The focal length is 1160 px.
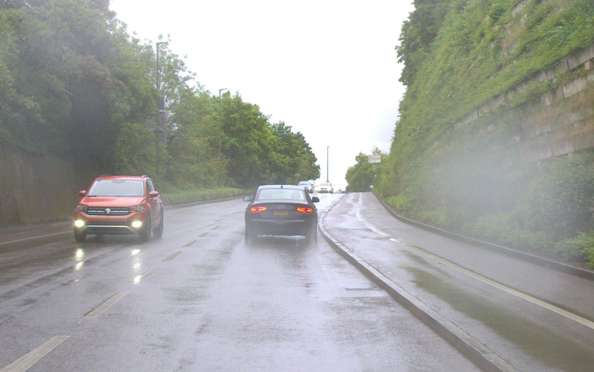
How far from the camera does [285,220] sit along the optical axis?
88.4 feet

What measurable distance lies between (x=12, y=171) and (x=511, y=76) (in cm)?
1393

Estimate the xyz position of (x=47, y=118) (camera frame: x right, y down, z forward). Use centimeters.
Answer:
(-714, -191, 3316)

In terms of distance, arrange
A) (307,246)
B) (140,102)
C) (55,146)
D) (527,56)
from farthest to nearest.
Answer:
(140,102), (55,146), (527,56), (307,246)

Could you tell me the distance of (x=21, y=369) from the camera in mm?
9354

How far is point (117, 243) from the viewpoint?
2707 cm

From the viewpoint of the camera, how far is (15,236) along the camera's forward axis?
97.2 ft

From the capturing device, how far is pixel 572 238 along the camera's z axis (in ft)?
61.6

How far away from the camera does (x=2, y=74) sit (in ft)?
97.4

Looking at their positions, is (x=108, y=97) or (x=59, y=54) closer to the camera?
(x=59, y=54)

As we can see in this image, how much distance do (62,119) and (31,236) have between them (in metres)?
7.75

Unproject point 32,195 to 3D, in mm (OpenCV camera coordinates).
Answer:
(-7640, 272, 33434)

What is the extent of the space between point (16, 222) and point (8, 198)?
68 cm

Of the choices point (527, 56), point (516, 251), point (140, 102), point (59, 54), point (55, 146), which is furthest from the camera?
point (140, 102)

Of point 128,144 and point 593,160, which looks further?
point 128,144

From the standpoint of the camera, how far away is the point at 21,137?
1327 inches

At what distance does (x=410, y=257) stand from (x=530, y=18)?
12298 mm

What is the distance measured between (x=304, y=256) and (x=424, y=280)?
10.4 meters

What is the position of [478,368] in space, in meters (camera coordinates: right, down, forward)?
(1.52, 1.51, 9.70)

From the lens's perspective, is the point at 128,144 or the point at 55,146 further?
the point at 128,144

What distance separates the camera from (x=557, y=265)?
1800 cm

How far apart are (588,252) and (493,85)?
18.2 m

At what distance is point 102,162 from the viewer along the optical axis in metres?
43.4
